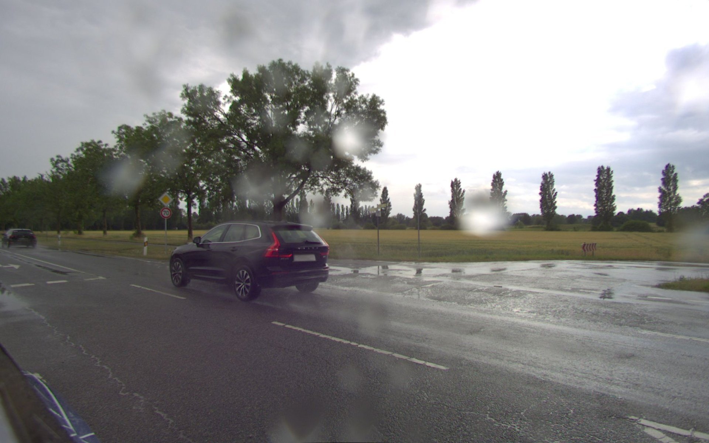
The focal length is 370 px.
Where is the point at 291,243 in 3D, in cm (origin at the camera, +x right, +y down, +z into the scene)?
(-104, 40, 665)

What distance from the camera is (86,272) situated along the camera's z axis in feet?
41.4

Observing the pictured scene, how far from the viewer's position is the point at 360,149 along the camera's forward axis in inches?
821

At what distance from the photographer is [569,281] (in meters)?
11.5

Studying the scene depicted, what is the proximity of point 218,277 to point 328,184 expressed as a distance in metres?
22.9

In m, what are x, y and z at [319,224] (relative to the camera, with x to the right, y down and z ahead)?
(-0.52, 0.08, 6.49)

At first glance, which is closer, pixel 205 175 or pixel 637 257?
pixel 637 257

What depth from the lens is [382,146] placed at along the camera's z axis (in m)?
28.2

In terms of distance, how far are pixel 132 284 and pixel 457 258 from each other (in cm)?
1511

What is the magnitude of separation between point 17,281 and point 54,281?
3.17ft

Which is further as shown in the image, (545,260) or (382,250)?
(545,260)

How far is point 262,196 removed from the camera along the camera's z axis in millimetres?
25255

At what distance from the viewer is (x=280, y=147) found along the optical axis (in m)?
21.1

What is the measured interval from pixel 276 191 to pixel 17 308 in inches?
754

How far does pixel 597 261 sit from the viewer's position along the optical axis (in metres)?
23.0

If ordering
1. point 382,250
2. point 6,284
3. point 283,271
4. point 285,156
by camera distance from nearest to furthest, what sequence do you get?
point 283,271 → point 6,284 → point 382,250 → point 285,156

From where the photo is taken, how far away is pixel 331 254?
610 centimetres

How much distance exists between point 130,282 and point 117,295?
2.22 meters

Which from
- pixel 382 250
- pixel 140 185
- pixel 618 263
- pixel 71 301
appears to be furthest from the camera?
pixel 140 185

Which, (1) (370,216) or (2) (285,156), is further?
(2) (285,156)

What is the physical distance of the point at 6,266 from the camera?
14.6m

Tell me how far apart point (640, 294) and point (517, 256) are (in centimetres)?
1382

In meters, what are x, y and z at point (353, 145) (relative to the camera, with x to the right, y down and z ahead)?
(0.28, -4.15, 21.04)
